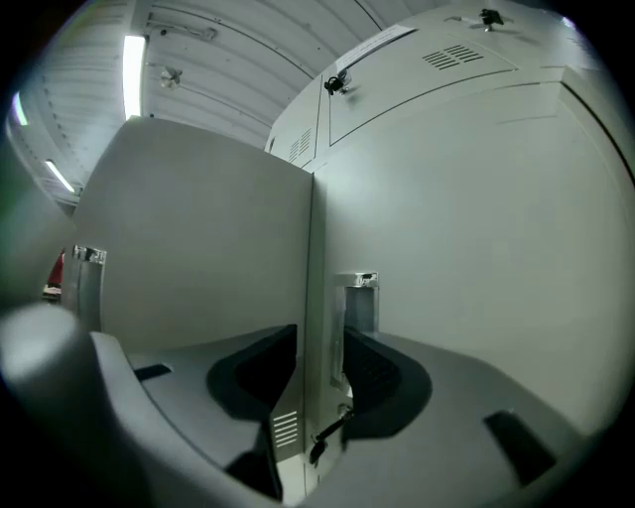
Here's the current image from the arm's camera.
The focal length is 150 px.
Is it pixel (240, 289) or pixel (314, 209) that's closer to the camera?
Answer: Pixel (240, 289).
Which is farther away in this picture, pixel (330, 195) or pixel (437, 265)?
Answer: Pixel (330, 195).
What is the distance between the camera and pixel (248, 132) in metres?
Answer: 1.413 m.
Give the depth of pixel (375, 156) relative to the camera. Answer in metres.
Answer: 0.129 m.
